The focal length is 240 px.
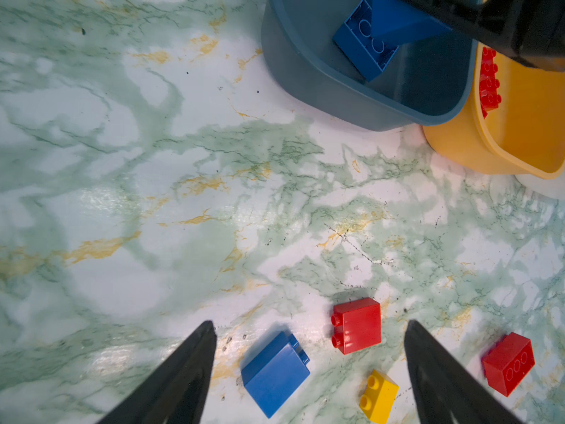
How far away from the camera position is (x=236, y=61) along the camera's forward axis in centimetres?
17.5

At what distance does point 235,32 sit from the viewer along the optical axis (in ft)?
0.569

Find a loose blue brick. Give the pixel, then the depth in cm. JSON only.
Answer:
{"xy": [274, 370], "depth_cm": 17.6}

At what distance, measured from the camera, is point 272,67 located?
16.7cm

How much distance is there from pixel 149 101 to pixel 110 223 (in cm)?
7.5

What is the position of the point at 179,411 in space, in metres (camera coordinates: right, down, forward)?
(-0.032, 0.059, 0.084)

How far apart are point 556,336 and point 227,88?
543 millimetres

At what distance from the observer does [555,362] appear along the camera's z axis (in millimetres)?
322

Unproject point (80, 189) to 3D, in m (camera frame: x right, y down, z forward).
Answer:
(-0.117, -0.013, 0.152)

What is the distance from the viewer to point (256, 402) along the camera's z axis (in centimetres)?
17.4

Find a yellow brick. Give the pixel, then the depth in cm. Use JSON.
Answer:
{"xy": [379, 396], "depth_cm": 20.4}

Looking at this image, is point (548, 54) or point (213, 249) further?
point (213, 249)

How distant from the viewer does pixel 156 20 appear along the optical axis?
159 millimetres

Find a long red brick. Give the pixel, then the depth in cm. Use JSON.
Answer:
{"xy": [509, 363], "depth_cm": 25.0}

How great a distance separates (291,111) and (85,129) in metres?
0.133

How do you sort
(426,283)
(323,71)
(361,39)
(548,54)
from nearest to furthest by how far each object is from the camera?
1. (548,54)
2. (323,71)
3. (361,39)
4. (426,283)

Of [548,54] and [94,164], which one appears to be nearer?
[548,54]

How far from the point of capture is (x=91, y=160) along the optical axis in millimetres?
153

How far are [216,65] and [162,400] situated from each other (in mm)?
177

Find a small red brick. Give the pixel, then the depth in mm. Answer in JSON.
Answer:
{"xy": [357, 325], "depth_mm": 196}

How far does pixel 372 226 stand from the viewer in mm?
216
